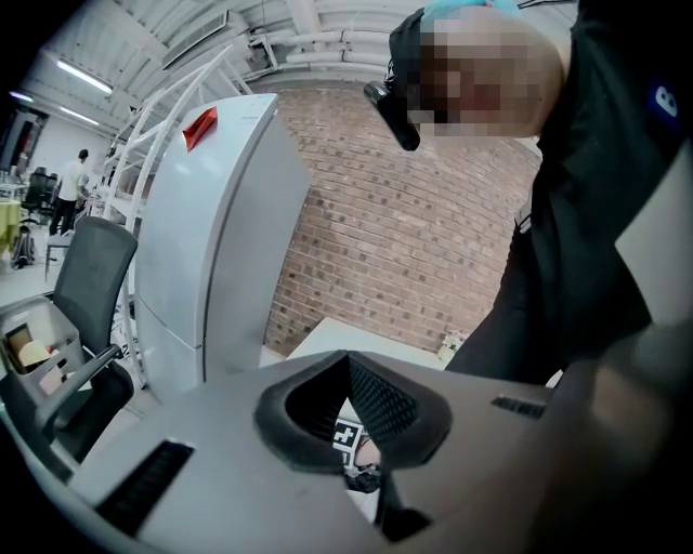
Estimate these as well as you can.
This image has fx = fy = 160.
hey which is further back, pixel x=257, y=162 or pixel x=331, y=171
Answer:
pixel x=331, y=171
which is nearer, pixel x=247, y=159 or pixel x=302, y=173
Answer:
pixel x=247, y=159
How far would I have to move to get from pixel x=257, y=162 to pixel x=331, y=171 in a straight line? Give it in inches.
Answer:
approx. 23.8 inches
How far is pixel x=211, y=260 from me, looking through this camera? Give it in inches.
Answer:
approx. 16.3 inches
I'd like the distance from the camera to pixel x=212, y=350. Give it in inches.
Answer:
approx. 19.9 inches
